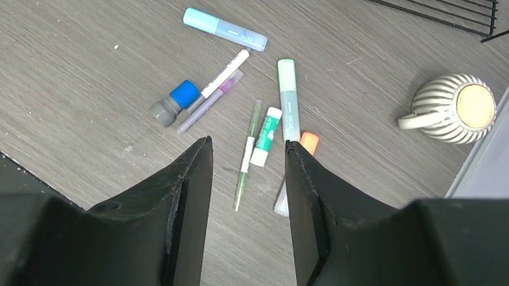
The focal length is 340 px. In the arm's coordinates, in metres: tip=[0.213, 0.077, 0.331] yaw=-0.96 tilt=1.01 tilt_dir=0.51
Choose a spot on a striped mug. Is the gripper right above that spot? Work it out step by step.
Striped mug: at (454, 106)
Going straight down, the gripper lands at: (214, 148)
Offset right in the image ≈ 0.311 m
Offset up in the image ≈ 0.058 m
Image right, in the arm's axes = (cos(yaw), sin(yaw)) = (cos(-0.96), sin(-0.96)) = (0.574, -0.819)
Image up, in the arm's axes = (-sin(yaw), cos(yaw)) = (0.819, 0.574)
Move = offset right × image right + offset up × image up = 0.311 × (0.574, -0.819) + 0.058 × (0.819, 0.574) = (0.226, -0.221) m
Target = tip + move = (0.213, 0.077) + (0.226, -0.221) = (0.439, -0.144) m
Distance to move = √(0.226² + (-0.221)²) = 0.316 m
Lined up (within 0.02 m)? 0.316 ≥ 0.02, so no
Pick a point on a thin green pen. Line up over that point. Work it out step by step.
Thin green pen: at (254, 120)
Going straight down, the gripper lands at: (214, 148)
Offset right in the image ≈ 0.055 m
Offset up in the image ≈ 0.040 m
Image right, in the arm's axes = (cos(yaw), sin(yaw)) = (cos(-0.96), sin(-0.96)) = (0.574, -0.819)
Image up, in the arm's axes = (-sin(yaw), cos(yaw)) = (0.819, 0.574)
Move = offset right × image right + offset up × image up = 0.055 × (0.574, -0.819) + 0.040 × (0.819, 0.574) = (0.064, -0.022) m
Target = tip + move = (0.213, 0.077) + (0.064, -0.022) = (0.277, 0.055) m
Distance to move = √(0.064² + (-0.022)²) = 0.068 m
Lined up already (within 0.02 m)? 0.068 ≥ 0.02, so no
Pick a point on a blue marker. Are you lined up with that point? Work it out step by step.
Blue marker: at (196, 19)
Going straight down, the gripper lands at: (214, 148)
Offset right in the image ≈ -0.029 m
Offset up in the image ≈ 0.172 m
Image right, in the arm's axes = (cos(yaw), sin(yaw)) = (cos(-0.96), sin(-0.96)) = (0.574, -0.819)
Image up, in the arm's axes = (-sin(yaw), cos(yaw)) = (0.819, 0.574)
Move = offset right × image right + offset up × image up = -0.029 × (0.574, -0.819) + 0.172 × (0.819, 0.574) = (0.124, 0.122) m
Target = tip + move = (0.213, 0.077) + (0.124, 0.122) = (0.337, 0.199) m
Distance to move = √(0.124² + 0.122²) = 0.174 m
Lined up (within 0.02 m)? 0.174 ≥ 0.02, so no
